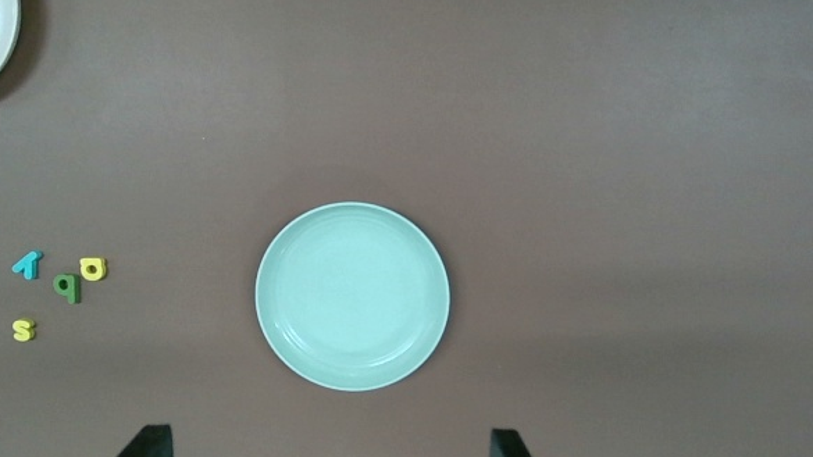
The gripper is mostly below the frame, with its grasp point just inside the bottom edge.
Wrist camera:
Is the blue plate seen at [350, 277] at a distance of less than 190 mm from the tips of the gripper fingers? No
